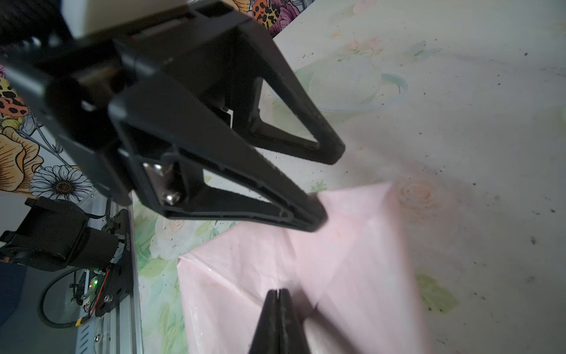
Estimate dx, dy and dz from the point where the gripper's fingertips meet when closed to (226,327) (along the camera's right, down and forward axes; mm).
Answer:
(-24, 15, 5)

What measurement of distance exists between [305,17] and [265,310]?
0.676 metres

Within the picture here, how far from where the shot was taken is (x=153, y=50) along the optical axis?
0.239 feet

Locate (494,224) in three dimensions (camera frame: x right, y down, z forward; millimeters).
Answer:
(197, 31, 179)

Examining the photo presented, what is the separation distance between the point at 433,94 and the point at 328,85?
0.537ft

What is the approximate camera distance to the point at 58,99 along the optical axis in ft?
0.207

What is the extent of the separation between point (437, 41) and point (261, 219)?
1.328 feet

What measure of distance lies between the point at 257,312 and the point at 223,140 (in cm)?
7.7

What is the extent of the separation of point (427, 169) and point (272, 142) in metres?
0.199

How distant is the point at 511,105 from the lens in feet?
0.724

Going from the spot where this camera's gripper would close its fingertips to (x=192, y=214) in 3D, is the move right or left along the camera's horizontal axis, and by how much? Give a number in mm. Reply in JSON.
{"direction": "left", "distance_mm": 42}

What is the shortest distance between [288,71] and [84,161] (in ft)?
0.318

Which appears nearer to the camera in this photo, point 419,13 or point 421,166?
point 421,166

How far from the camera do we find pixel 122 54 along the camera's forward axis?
71mm

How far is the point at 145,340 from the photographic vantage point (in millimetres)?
274

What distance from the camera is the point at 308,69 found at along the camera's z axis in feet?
1.370

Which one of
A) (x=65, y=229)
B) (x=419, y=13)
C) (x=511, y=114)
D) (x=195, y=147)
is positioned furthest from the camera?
(x=419, y=13)

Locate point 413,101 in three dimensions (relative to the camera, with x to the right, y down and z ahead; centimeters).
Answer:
(18.9, -11.2, 27.5)

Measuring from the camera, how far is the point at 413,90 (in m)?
0.284

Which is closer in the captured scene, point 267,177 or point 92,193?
point 267,177

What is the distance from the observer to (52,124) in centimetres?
6.5

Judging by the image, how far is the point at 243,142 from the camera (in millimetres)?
74

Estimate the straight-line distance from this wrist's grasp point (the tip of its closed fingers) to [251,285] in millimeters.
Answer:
15

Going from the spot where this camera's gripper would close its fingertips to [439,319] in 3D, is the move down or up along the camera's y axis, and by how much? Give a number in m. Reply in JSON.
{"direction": "down", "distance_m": 0.053}

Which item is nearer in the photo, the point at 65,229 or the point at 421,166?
the point at 421,166

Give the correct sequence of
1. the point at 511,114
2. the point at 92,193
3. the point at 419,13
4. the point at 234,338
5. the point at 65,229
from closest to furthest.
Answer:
the point at 234,338 → the point at 511,114 → the point at 65,229 → the point at 419,13 → the point at 92,193

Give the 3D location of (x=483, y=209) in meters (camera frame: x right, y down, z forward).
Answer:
(0.195, 0.019, 0.188)
